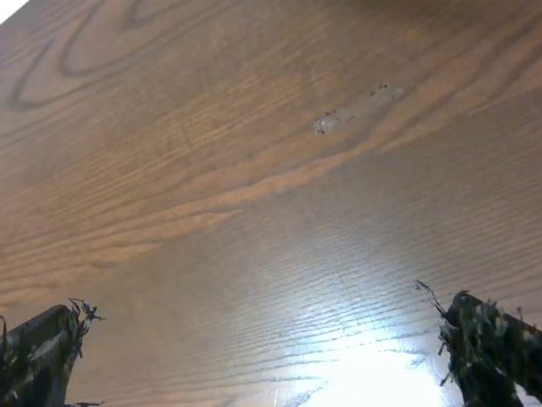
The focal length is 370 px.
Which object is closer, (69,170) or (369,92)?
(369,92)

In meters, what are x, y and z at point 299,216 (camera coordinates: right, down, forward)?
(0.027, 0.012, 0.353)

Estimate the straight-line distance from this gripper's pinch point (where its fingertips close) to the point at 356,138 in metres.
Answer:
0.269

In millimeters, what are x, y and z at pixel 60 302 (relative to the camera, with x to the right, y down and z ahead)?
(-267, 125, 450)

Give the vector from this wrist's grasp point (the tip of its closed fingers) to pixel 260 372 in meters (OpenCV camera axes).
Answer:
(-0.006, 0.138, 0.279)

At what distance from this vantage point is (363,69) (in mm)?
329

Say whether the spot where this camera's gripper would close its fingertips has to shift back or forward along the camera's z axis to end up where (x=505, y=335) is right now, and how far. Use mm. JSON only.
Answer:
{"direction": "back", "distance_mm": 21}

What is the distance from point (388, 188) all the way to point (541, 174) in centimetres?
11.3

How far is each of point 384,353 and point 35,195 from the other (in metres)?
0.446

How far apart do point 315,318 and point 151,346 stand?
0.195 m

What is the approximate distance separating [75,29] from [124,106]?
0.393ft

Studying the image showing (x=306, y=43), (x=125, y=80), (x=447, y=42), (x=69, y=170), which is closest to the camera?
(x=447, y=42)

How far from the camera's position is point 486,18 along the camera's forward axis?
300 millimetres

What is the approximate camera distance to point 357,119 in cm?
33.3

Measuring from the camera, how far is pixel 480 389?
8.4cm

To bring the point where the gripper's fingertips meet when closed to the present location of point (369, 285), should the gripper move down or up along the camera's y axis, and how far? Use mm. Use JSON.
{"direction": "down", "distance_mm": 40}

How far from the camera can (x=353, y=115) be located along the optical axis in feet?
1.095

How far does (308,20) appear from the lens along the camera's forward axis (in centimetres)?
34.1

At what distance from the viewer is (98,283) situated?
0.430 metres

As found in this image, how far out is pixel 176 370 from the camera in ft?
1.323

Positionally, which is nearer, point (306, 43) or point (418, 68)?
point (418, 68)

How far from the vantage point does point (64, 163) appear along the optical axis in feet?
1.430

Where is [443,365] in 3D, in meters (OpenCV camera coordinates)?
(0.149, 0.140, 0.324)

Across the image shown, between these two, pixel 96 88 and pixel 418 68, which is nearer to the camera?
pixel 418 68

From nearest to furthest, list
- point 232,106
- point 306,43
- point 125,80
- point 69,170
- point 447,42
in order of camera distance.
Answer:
point 447,42
point 306,43
point 232,106
point 125,80
point 69,170

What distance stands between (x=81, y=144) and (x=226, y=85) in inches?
7.75

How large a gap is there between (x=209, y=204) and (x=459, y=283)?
24.1cm
